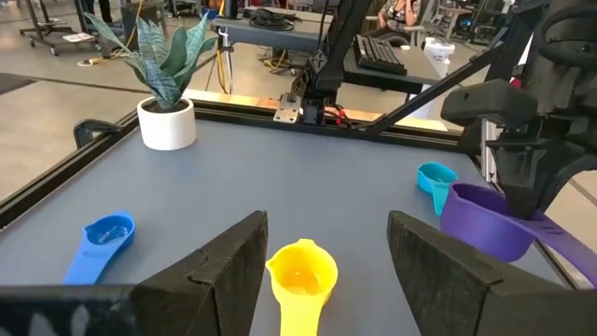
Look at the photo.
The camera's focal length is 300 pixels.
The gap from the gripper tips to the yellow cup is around 260 mm.
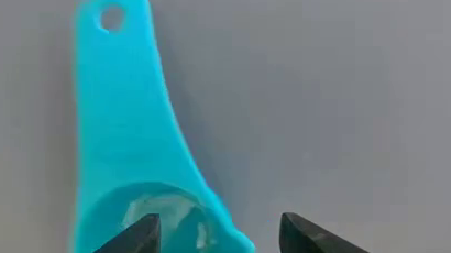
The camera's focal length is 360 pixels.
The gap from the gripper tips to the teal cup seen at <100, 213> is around 58 mm.
